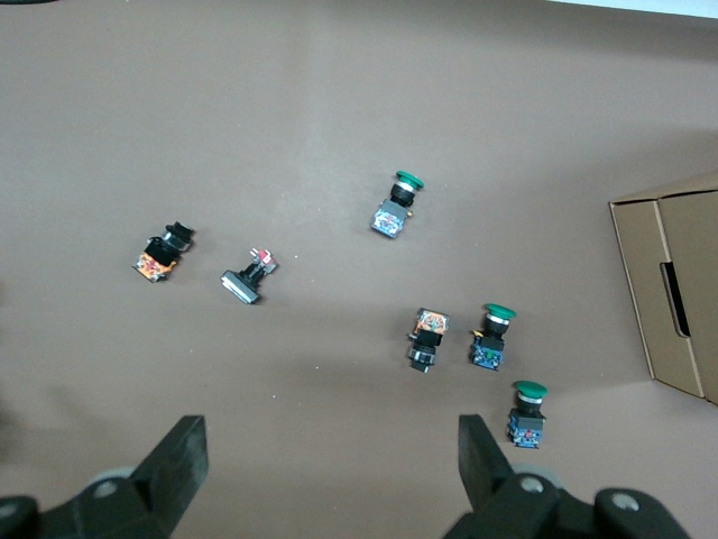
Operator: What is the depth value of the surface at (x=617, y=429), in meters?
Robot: 0.569 m
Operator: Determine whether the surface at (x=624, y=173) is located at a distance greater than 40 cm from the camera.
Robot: yes
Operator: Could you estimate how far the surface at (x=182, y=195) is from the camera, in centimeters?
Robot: 53.9 cm
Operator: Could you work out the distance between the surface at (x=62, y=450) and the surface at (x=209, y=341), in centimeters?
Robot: 23.8 cm
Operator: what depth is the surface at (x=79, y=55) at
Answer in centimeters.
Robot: 52.7 cm
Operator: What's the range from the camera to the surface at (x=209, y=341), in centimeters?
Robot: 55.0 cm
